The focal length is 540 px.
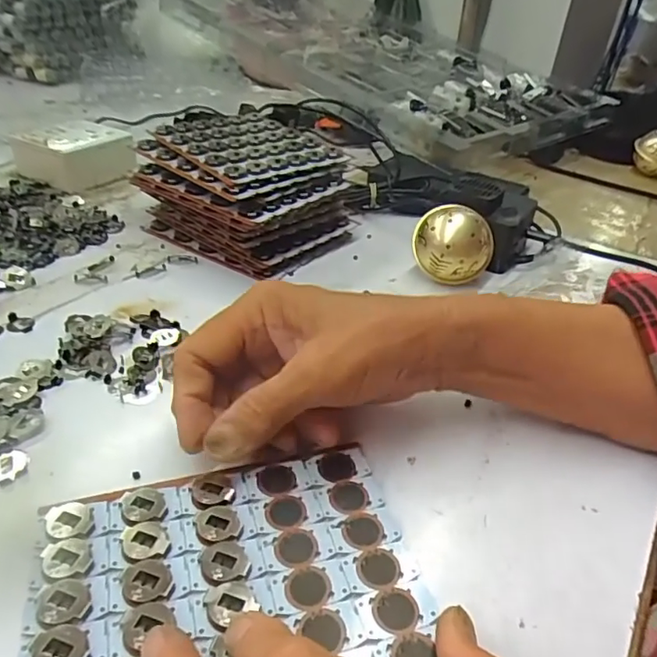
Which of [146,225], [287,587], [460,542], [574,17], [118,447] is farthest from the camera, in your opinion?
[574,17]

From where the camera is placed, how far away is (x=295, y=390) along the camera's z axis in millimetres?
237

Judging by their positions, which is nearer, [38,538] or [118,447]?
[38,538]

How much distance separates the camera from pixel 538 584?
0.743 ft

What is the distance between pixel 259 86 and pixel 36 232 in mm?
559

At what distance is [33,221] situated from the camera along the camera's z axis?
17.95 inches

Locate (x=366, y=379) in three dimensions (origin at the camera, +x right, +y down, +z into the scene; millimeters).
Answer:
(17, 23, 244)

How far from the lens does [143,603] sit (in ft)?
0.672

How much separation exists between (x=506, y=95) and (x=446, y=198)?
0.352m

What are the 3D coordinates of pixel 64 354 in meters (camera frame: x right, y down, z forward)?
(-0.158, 0.016, 0.325)

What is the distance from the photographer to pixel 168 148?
1.460ft

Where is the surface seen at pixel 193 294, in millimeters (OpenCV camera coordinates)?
(-99, -25, 398)

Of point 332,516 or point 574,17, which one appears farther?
point 574,17

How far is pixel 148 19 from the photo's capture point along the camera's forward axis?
3.269 ft

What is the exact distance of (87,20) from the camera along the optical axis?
2.899 feet

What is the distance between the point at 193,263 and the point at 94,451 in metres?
0.199

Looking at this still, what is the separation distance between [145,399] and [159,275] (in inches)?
5.40

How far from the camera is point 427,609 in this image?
213 millimetres

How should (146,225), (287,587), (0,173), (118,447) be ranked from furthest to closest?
1. (0,173)
2. (146,225)
3. (118,447)
4. (287,587)

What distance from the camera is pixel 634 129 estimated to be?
0.735 meters

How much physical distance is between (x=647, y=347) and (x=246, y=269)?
27.5cm

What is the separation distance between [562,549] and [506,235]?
258mm

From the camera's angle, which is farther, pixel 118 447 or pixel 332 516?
pixel 118 447
